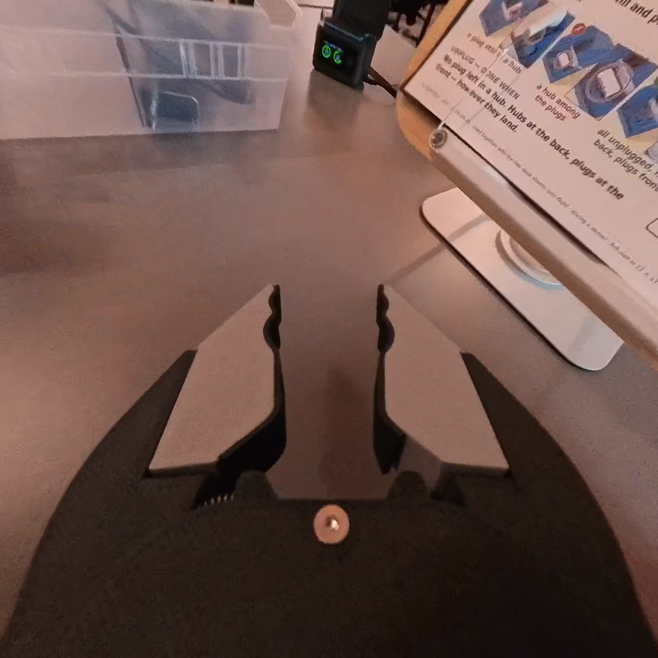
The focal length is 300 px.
Input: What's the distance from my viewpoint to the surface at column 254, row 290? Use a full sentence.
Output: In camera coordinates, the surface at column 254, row 290 has a depth of 227mm.
Input: Check whether the surface at column 259, row 419 lies at a greater depth than the surface at column 97, row 186. Reply YES or NO.
Output: NO
Input: Estimate the distance between the camera and the surface at column 421, row 655. Use a full sentence.
Output: The camera's distance to the surface at column 421, row 655 comes out to 40mm.
Input: Depth to the surface at column 273, row 516, please. Use a full sentence.
Output: The depth at the surface at column 273, row 516 is 52mm.
Input: Depth-wise, how much farther is the surface at column 415, row 267 than the surface at column 319, row 336? Use a full sentence.
Output: The range offset of the surface at column 415, row 267 beyond the surface at column 319, row 336 is 55mm.
